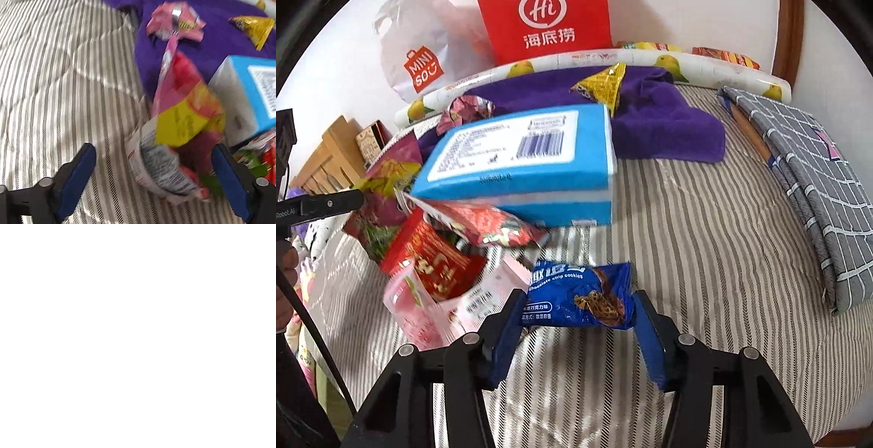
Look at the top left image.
From where the picture was taken, the pink-yellow snack bag located at (183,112) is about five inches away.
Measured from the camera, the farther of pixel (104,96) and pixel (250,85) is pixel (104,96).
Seen from the camera, pixel (117,69) lies at a depth of eight inches.
Comparing how far pixel (245,115) and pixel (49,220) are from the camera, the farther is pixel (245,115).
